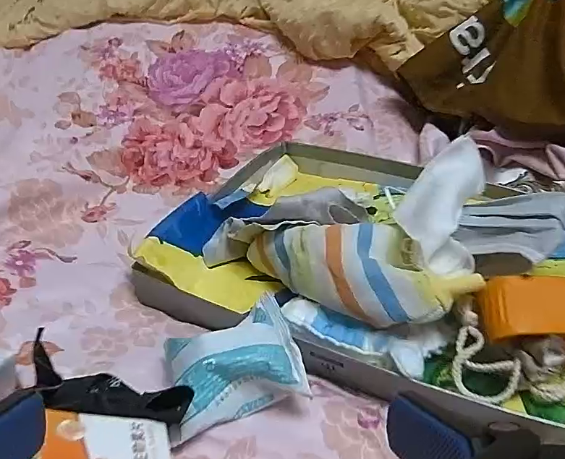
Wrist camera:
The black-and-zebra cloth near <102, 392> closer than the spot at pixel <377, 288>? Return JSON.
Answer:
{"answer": true}
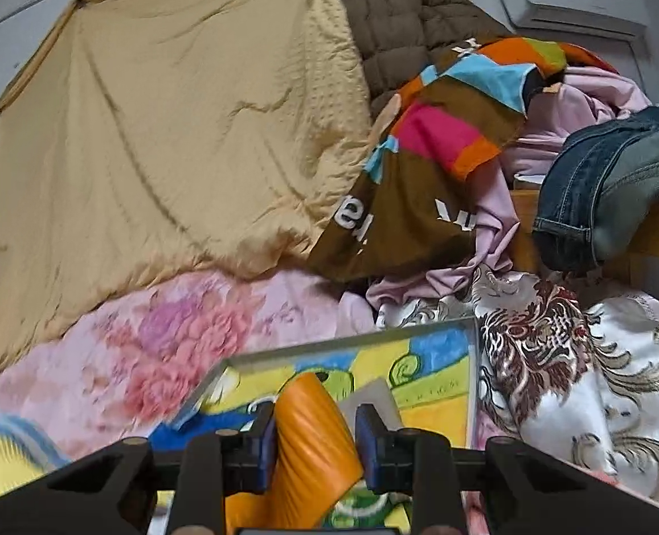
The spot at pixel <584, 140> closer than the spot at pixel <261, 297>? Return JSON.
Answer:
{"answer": true}
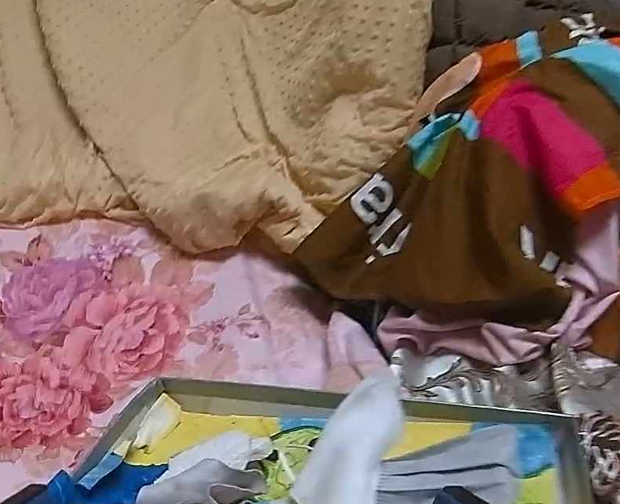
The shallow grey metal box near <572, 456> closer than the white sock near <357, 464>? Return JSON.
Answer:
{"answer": false}
